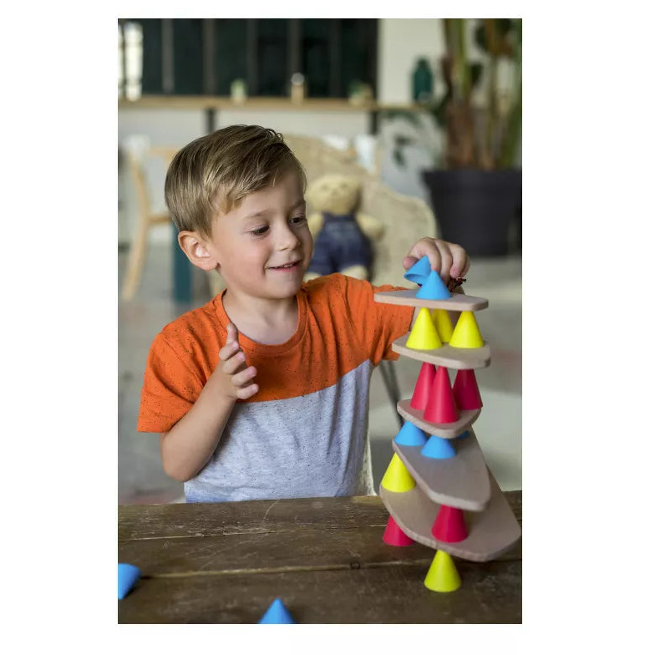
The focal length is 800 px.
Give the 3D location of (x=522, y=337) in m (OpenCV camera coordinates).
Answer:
(0.21, 0.01, 0.86)

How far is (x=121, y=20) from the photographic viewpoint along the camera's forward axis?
3.30 ft

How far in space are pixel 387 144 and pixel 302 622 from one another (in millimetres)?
3738

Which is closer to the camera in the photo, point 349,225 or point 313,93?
point 349,225

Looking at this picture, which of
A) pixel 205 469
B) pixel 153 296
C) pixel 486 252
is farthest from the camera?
pixel 486 252

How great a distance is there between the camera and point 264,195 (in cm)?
91

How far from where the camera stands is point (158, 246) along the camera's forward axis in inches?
117

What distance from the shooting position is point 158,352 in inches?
39.1

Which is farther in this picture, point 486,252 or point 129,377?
point 486,252

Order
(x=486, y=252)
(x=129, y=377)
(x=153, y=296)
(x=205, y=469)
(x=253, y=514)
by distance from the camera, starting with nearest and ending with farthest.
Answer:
1. (x=253, y=514)
2. (x=205, y=469)
3. (x=129, y=377)
4. (x=153, y=296)
5. (x=486, y=252)

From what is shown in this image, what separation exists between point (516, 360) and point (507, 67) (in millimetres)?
2199

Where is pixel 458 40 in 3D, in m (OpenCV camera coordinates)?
(0.58, -1.28, 3.57)

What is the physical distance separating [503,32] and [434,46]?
34 cm

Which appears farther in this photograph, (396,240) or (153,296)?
(153,296)

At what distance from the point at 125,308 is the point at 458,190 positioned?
2003 millimetres

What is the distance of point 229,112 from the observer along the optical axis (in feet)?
12.1

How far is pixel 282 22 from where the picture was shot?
3930 mm

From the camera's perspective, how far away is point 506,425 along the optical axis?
1312 mm

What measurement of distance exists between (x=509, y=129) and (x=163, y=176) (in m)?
1.69

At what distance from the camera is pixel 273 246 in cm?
92

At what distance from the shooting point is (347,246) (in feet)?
7.11

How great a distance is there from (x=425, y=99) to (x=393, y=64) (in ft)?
0.76

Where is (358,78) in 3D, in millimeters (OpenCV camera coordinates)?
(154, -1227, 3943)
